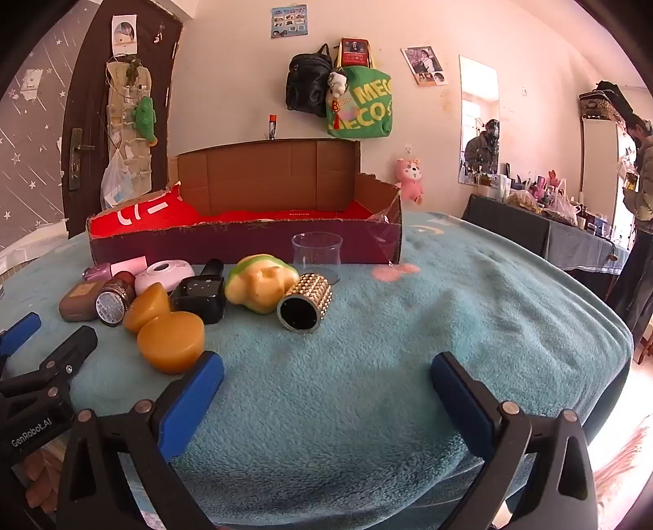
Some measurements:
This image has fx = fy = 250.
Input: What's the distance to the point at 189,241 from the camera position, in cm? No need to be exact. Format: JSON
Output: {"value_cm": 21}
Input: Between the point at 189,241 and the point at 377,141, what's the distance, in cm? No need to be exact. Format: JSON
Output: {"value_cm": 127}
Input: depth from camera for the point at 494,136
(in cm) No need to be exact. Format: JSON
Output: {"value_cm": 110}
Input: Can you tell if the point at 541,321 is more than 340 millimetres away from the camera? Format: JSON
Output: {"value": false}
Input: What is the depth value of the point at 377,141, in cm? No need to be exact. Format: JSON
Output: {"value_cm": 117}
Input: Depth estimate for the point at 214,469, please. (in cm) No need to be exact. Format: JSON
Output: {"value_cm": 6}
